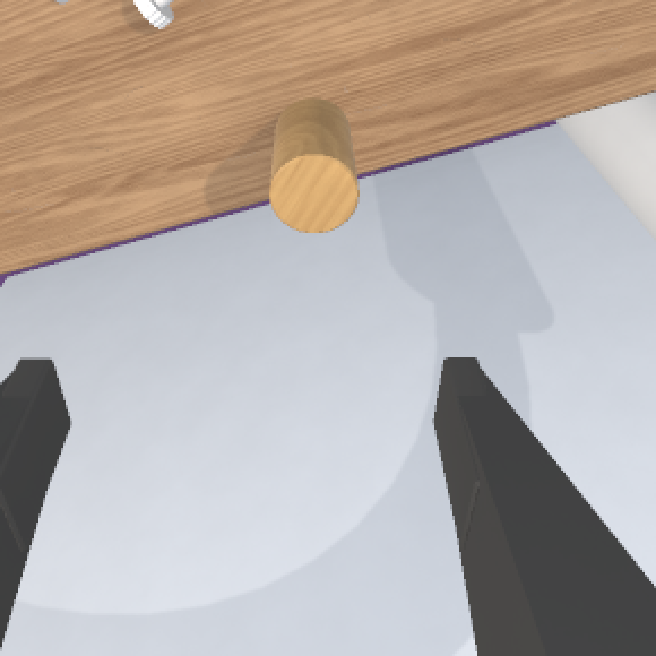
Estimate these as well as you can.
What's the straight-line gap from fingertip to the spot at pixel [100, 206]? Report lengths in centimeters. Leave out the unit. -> 24.4
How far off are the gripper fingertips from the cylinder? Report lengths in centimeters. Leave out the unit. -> 14.7
